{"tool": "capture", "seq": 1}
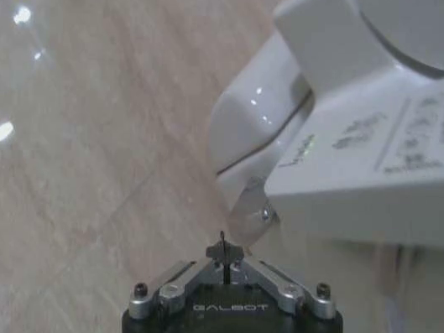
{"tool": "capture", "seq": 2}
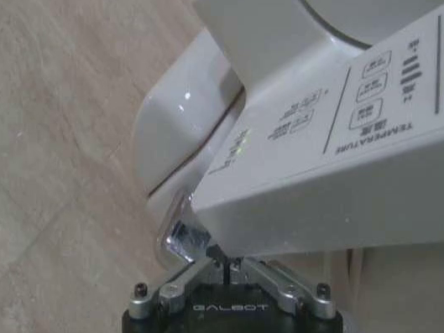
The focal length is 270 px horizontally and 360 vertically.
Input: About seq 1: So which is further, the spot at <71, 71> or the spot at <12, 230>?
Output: The spot at <71, 71>.
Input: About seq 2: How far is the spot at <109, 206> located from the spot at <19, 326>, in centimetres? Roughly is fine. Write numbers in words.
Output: Thirteen centimetres.
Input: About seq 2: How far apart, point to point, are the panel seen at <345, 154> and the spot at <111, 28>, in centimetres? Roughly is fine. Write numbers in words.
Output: Forty-two centimetres.
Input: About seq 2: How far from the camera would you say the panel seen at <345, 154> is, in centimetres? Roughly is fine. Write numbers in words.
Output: Ten centimetres.
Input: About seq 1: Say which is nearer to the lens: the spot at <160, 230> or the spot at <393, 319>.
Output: The spot at <393, 319>.
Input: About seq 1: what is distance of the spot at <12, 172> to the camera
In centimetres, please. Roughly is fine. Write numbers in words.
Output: Thirty-one centimetres.
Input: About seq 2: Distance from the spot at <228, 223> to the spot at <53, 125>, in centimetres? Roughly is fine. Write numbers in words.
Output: Twenty-nine centimetres.
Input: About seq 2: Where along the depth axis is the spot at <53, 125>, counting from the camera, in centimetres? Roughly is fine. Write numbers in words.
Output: Thirty-four centimetres.
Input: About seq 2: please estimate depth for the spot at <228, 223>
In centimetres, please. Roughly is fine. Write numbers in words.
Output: Fourteen centimetres.
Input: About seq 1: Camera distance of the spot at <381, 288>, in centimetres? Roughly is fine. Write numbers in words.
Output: Twenty-two centimetres.
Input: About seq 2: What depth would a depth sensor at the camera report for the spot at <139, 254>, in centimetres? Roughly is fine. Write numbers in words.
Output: Thirty-four centimetres.
